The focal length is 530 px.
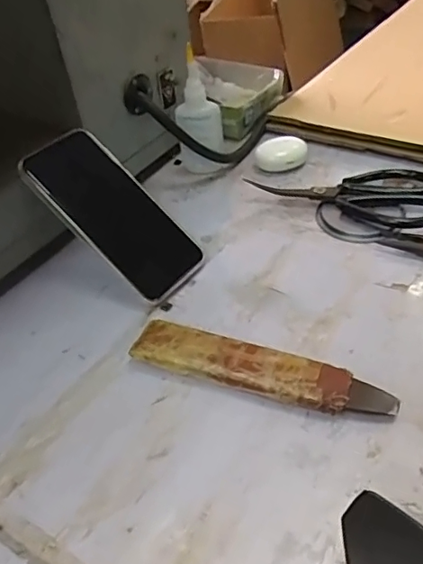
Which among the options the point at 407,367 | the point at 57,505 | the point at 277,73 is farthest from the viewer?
the point at 277,73

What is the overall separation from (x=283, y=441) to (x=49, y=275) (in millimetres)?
266

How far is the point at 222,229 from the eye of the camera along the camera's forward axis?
515 millimetres

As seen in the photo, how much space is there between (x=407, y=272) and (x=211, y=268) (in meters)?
0.168

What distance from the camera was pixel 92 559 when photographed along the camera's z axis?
29.9 cm

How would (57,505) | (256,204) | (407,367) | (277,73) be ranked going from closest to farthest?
1. (57,505)
2. (407,367)
3. (256,204)
4. (277,73)

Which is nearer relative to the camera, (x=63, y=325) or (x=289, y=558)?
(x=289, y=558)

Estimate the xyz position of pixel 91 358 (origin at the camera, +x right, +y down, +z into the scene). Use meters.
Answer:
(-0.092, 0.058, 0.409)

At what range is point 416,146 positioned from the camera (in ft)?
1.781

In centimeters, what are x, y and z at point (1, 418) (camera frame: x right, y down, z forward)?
(-15.0, 9.7, 38.2)

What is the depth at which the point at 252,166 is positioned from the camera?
1.912ft

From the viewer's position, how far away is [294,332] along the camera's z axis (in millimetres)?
405

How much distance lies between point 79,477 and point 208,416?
0.090 meters

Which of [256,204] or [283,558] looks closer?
[283,558]

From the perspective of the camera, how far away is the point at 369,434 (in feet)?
1.096

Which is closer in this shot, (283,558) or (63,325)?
(283,558)

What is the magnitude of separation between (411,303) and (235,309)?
141mm

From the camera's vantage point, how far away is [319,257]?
46.8cm

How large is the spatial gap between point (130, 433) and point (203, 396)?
5.5 cm

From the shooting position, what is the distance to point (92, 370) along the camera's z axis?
0.401 metres

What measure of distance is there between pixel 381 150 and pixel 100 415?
0.404 metres

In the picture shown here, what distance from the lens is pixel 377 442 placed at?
33.0 centimetres

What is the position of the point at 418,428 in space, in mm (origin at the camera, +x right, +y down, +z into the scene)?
(132, 94, 333)
